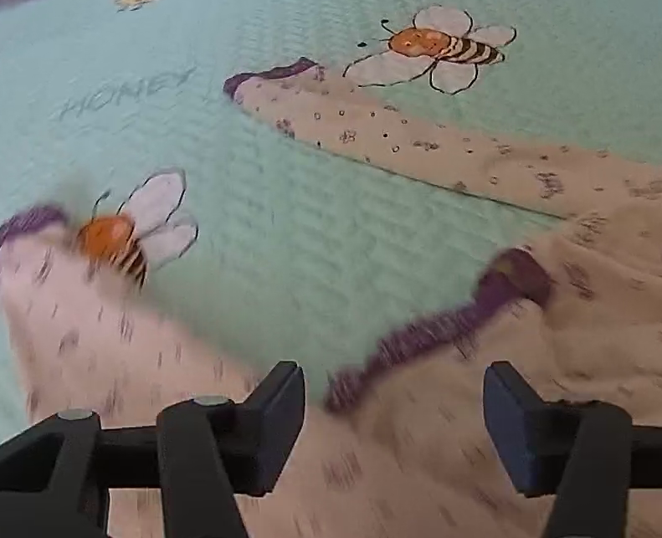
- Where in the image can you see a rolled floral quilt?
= no rolled floral quilt in view
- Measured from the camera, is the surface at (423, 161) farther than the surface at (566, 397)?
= yes
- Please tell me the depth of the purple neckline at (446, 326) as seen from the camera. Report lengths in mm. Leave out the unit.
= 274
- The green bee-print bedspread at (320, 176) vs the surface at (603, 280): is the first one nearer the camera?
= no
